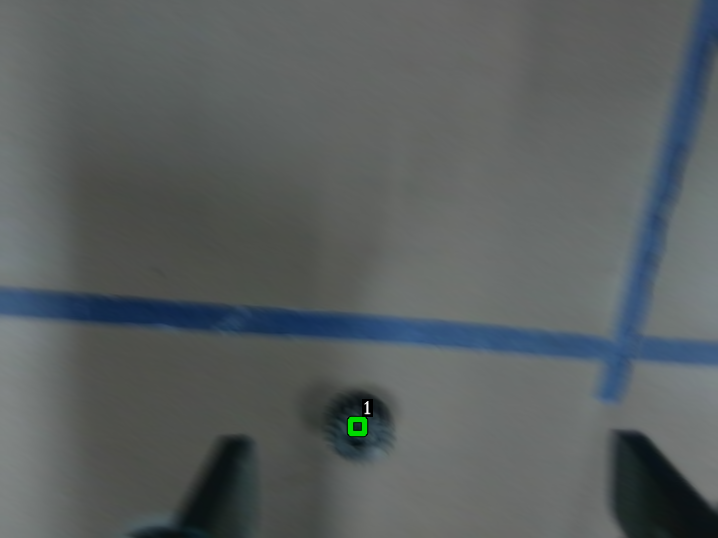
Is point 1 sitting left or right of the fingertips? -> left
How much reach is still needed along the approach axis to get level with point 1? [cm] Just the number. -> 4.2
